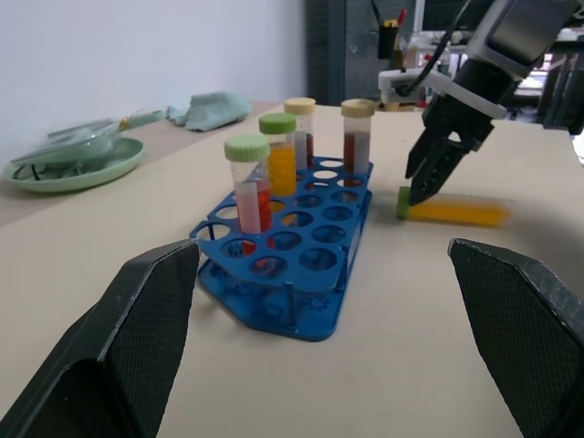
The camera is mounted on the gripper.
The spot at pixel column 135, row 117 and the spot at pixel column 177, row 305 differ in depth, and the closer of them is the spot at pixel column 177, row 305.
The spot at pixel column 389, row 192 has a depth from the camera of 44.5 centimetres.
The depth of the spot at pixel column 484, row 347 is 8.5 centimetres.
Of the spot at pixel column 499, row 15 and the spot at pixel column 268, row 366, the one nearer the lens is the spot at pixel column 268, row 366.
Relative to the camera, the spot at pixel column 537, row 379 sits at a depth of 6.6 centimetres.
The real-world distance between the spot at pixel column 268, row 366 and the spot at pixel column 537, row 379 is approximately 18.5 centimetres.
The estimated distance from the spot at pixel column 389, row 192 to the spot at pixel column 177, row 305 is 39.2 centimetres.
